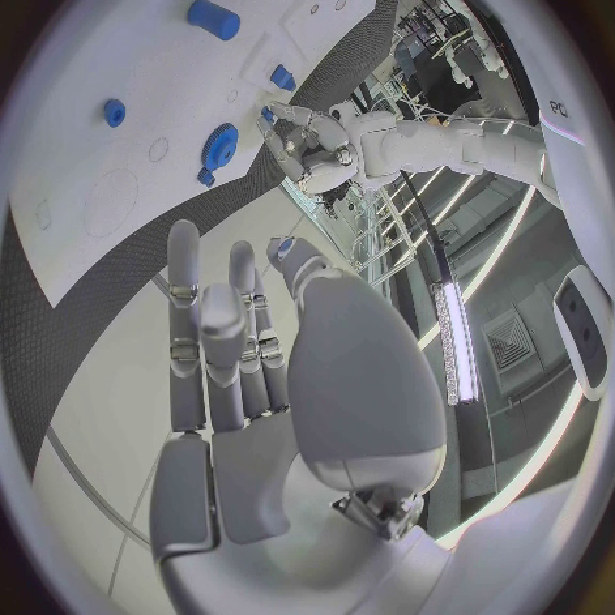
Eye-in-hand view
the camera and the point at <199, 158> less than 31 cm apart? yes
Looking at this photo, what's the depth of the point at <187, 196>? roughly 21.2 cm
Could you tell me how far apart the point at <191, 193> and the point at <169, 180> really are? roughly 6.7 cm
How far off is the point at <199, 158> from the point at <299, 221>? roughly 94.5 cm
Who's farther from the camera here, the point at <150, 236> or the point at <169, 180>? the point at <150, 236>
